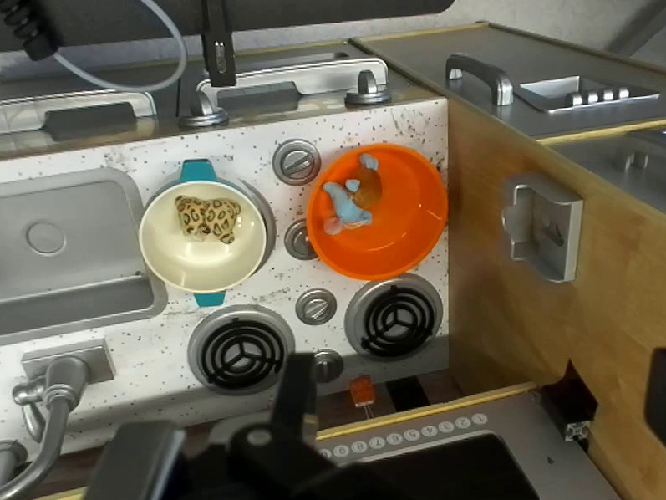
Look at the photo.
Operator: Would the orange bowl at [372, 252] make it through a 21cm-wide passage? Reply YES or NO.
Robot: YES
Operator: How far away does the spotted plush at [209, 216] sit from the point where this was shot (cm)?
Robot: It's 67.2cm away.
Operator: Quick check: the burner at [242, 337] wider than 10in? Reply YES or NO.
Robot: NO
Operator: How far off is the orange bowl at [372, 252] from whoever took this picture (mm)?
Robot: About 737mm.
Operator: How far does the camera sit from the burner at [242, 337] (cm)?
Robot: The depth is 77.0cm.
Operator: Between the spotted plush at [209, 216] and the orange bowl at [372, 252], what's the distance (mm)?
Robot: Just about 192mm.
